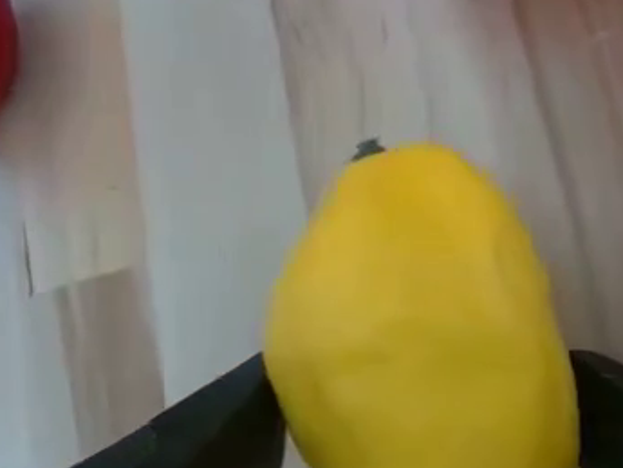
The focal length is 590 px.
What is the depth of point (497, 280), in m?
0.079
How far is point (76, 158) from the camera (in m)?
0.157
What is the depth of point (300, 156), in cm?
13.4
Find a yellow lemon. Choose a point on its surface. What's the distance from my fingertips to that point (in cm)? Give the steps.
Where the fingertips would meet: pixel (426, 380), depth ≈ 11.0 cm
Yellow lemon: pixel (419, 362), depth ≈ 7.8 cm
Forward = object depth - fingertip depth = 7.8 - 11.0 = -3.2 cm
Right of the fingertips ≈ -0.4 cm
Down from the fingertips ≈ -0.8 cm
Straight-line distance = √(forward² + right² + down²) = √((-3.2)² + (-0.4)² + (-0.8)²) = 3.3 cm
